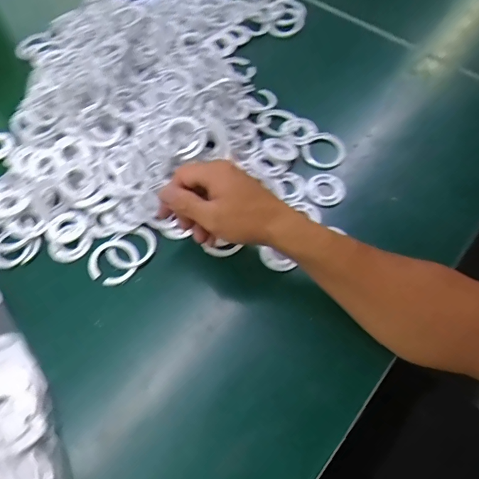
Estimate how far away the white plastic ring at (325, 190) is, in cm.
48.7
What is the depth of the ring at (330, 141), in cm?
51.4
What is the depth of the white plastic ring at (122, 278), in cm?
44.8
